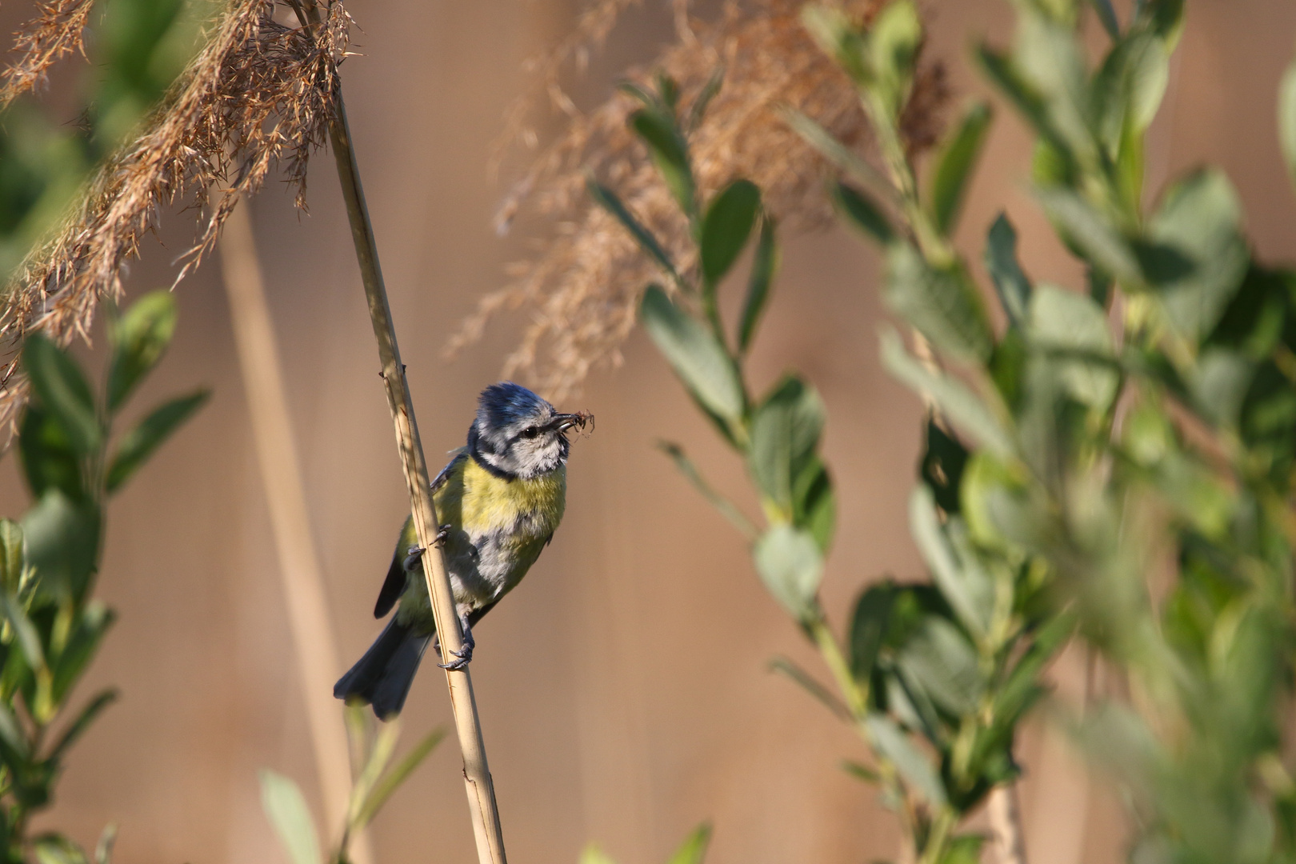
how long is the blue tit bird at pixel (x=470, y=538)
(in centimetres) 10.5 cm
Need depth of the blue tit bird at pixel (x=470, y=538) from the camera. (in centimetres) 42.9 cm
